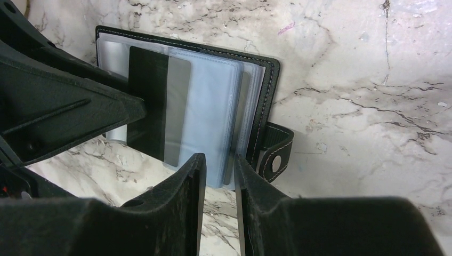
> What's the sideways correction so the jaws line up with the black card holder @ [270, 137]? No need to be exact. Use a full sentence.
Relative to the jaws, the side-to-side position of the black card holder @ [270, 137] is 34 mm to the right.
